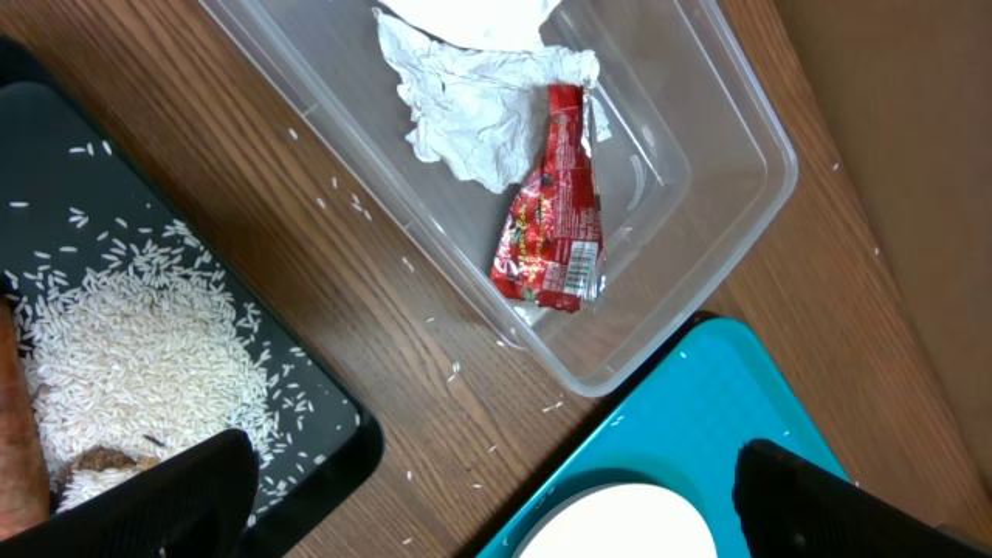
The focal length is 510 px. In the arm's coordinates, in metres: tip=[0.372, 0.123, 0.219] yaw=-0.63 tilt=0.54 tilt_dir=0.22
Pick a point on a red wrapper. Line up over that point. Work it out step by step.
Red wrapper: at (549, 253)
Spot straight below the gripper: (358, 314)
Error right in the picture ≈ 0.112 m
Error up in the picture ≈ 0.038 m
Picture right, in the arm's axes = (cos(yaw), sin(yaw)) = (cos(-0.63), sin(-0.63)) = (0.808, -0.589)
Picture up, in the arm's axes = (-sin(yaw), cos(yaw)) = (0.589, 0.808)
Move = error right × picture right + error up × picture up = 0.112 × (0.808, -0.589) + 0.038 × (0.589, 0.808) = (0.113, -0.035) m
Target = tip + move = (0.372, 0.123) + (0.113, -0.035) = (0.485, 0.088) m
Length of the move = √(0.113² + (-0.035)²) = 0.118 m
Already lined up (within 0.02 m)? 0.118 ≥ 0.02, so no
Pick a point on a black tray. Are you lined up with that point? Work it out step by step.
Black tray: at (56, 179)
Spot straight below the gripper: (358, 314)
Error right in the picture ≈ -0.145 m
Error up in the picture ≈ 0.071 m
Picture right, in the arm's axes = (cos(yaw), sin(yaw)) = (cos(-0.63), sin(-0.63)) = (0.808, -0.589)
Picture up, in the arm's axes = (-sin(yaw), cos(yaw)) = (0.589, 0.808)
Move = error right × picture right + error up × picture up = -0.145 × (0.808, -0.589) + 0.071 × (0.589, 0.808) = (-0.075, 0.143) m
Target = tip + move = (0.372, 0.123) + (-0.075, 0.143) = (0.297, 0.266) m
Length of the move = √((-0.075)² + 0.143²) = 0.161 m
Lined up (within 0.02 m)? 0.161 ≥ 0.02, so no
